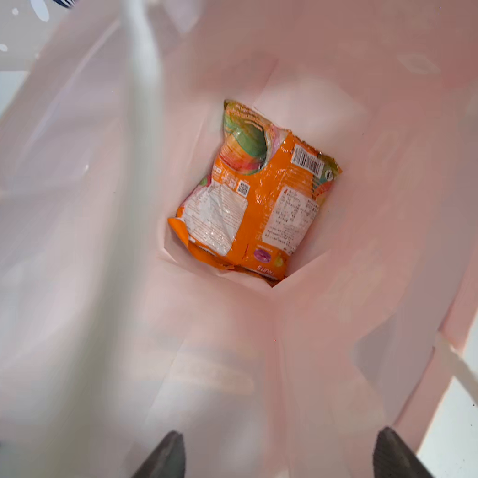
<question>How much is the width of the bagged orange packet? I need it in cm. A rough figure will do. Leave out the unit.</question>
<answer>11</answer>
<question>How far from the camera would you say the bagged orange packet is? I need it in cm. A rough figure will do. Leave out the unit.</question>
<answer>29</answer>
